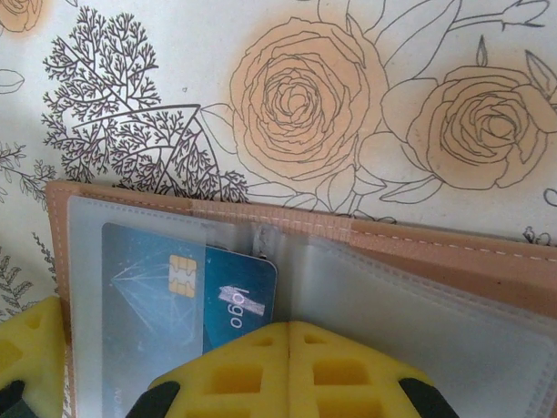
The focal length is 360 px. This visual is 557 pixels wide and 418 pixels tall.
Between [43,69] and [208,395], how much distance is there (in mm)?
118

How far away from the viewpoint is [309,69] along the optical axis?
0.281ft

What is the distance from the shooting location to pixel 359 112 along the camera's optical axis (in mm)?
83

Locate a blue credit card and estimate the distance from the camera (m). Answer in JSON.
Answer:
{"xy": [155, 288], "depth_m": 0.106}

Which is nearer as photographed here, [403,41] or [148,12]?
[403,41]

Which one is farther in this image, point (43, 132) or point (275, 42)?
point (43, 132)

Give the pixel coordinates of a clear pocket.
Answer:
(107, 260)

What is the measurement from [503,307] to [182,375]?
6.8 cm

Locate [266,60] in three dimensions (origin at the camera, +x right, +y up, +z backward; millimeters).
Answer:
(-3, 38, -89)

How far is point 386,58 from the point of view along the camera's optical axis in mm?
79

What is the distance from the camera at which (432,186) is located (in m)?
0.080

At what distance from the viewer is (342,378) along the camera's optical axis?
7.3cm

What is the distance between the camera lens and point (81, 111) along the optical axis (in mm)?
115

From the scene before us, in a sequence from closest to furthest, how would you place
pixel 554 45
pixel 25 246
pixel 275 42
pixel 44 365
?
pixel 554 45 < pixel 275 42 < pixel 44 365 < pixel 25 246

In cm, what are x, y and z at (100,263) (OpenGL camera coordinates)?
(-5.6, -1.7, -11.2)

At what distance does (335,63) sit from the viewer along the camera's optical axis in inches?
3.27

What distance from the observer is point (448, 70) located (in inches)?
2.94

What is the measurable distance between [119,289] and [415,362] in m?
0.088

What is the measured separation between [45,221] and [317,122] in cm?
10.8
